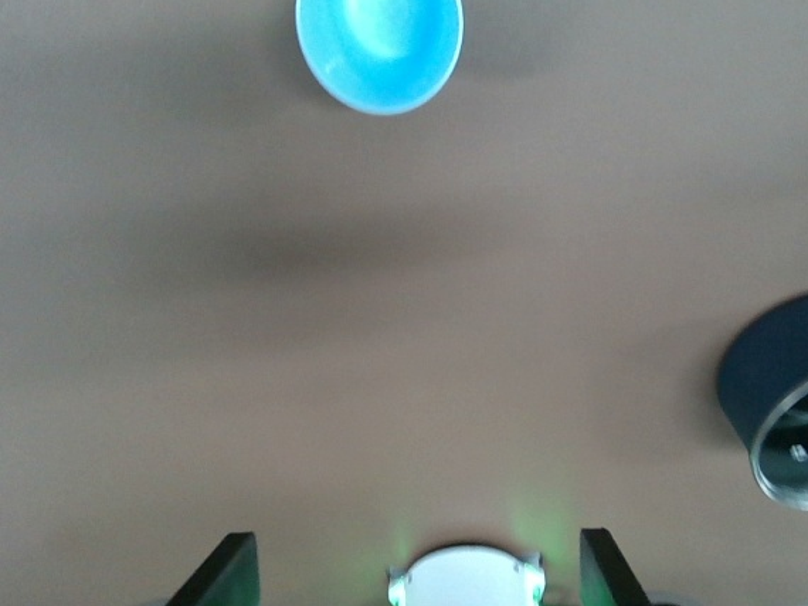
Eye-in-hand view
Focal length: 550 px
Please estimate how far the blue cup at (379,50) lies ahead of the gripper tips along its pointing axis. Roughly is fine. 186 millimeters
